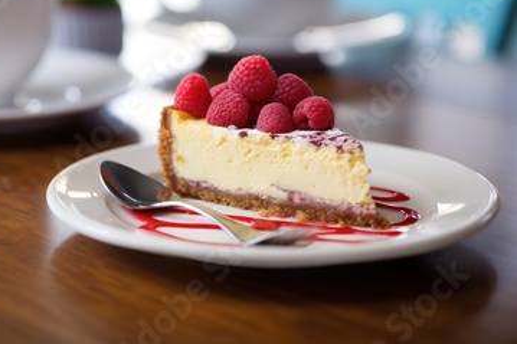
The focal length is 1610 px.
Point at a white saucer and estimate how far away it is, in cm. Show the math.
Pixel: (202, 242)
Edges: (59, 216), (496, 212)
Size in the image = √((496 - 59)² + (216 - 212)²) = 437 px
Physical size ≈ 17.7 cm
Distance from the camera = focal length × physical size / size in the image = 1610 × 17.7 / 437 = 65.2 cm
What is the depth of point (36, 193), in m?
0.73
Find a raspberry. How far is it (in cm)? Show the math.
Pixel: (252, 78)
Edges: (232, 68), (274, 88)
Size in the image = √((274 - 232)² + (88 - 68)²) = 47 px
Physical size ≈ 2.0 cm
Distance from the camera = focal length × physical size / size in the image = 1610 × 2.0 / 47 = 68.5 cm
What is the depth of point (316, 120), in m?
0.68
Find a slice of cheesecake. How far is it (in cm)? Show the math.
Pixel: (268, 170)
Edges: (159, 147), (389, 222)
Size in the image = √((389 - 159)² + (222 - 147)²) = 242 px
Physical size ≈ 10.5 cm
Distance from the camera = focal length × physical size / size in the image = 1610 × 10.5 / 242 = 69.9 cm
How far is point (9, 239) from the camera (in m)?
0.67
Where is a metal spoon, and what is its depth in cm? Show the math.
Pixel: (166, 197)
Edges: (100, 174), (293, 242)
Size in the image = √((293 - 100)² + (242 - 174)²) = 205 px
Physical size ≈ 8.8 cm
Distance from the camera = focal length × physical size / size in the image = 1610 × 8.8 / 205 = 69.1 cm
